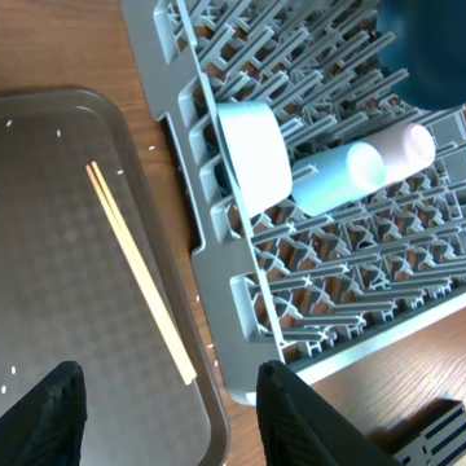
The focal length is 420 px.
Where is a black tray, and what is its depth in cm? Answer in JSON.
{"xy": [21, 298], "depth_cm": 37.1}
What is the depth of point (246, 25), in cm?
54.5
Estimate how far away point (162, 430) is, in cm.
39.8
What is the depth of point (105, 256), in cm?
41.2
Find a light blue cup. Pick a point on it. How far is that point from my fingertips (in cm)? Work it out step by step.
Where the fingertips would meet: pixel (168, 382), depth ~ 9.5 cm
Light blue cup: pixel (348, 175), depth ~ 43.7 cm
Forward = object depth - fingertip depth = 43.7 - 9.5 = 34.2 cm
Right of the fingertips ~ 18.4 cm
Down from the fingertips ~ -9.4 cm
Straight-line distance = sqrt(forward**2 + right**2 + down**2) = sqrt(34.2**2 + 18.4**2 + (-9.4)**2) = 40.0 cm
